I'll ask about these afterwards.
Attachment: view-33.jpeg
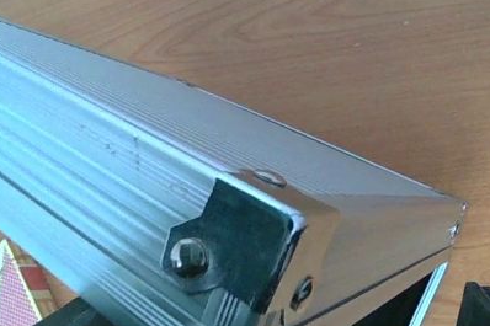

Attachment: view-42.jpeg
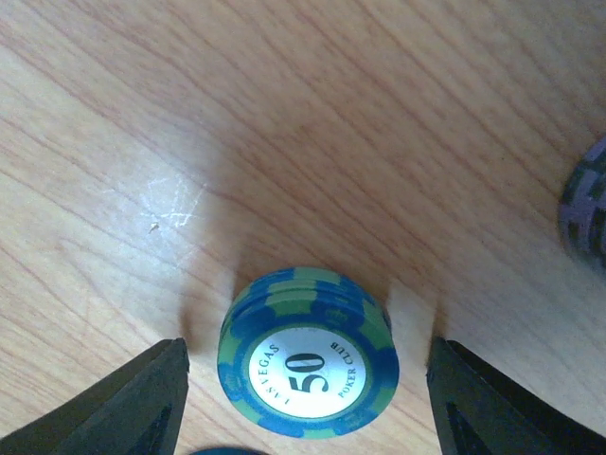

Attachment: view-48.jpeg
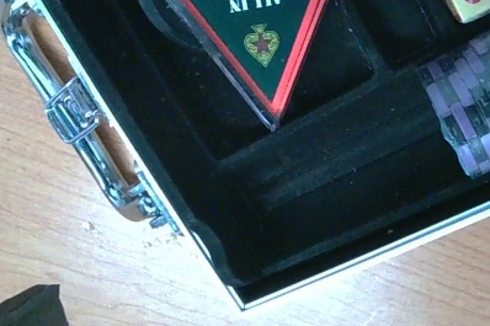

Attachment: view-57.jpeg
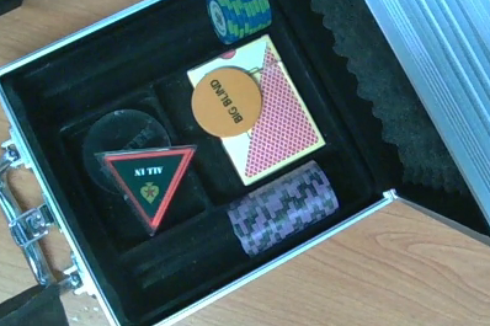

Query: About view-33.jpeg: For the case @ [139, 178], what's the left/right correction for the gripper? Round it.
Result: Left by 1 inch
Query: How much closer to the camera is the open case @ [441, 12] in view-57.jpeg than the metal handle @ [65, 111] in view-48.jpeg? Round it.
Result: 3 inches
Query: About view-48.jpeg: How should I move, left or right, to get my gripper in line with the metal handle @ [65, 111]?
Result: Left
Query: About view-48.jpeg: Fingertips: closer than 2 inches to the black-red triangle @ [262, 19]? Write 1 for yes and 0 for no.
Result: 0
